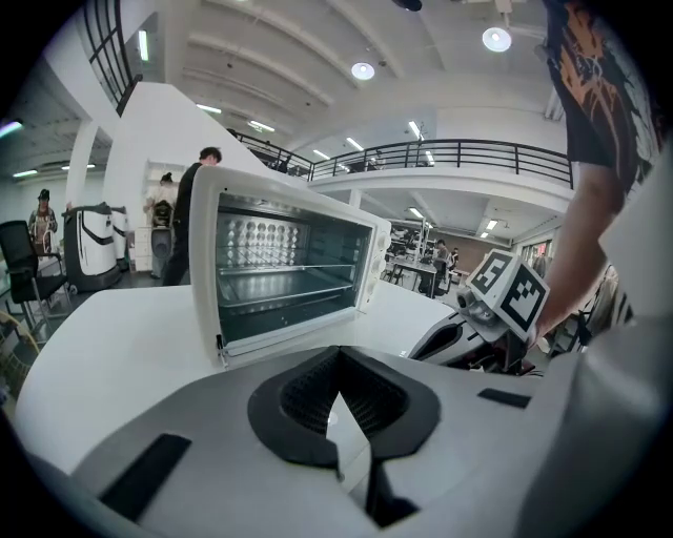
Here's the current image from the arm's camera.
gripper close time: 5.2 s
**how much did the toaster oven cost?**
Can't tell the oven's price from a photo.

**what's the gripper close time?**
5.2 s

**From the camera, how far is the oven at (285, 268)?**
The camera is 0.50 m from the oven at (285, 268).

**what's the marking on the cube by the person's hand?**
Black and white square fiducial-style markers

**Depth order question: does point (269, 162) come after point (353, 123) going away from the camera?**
Yes.

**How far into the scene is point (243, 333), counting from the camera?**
It's 0.25 m away.

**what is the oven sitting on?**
It's on a white tabletop.

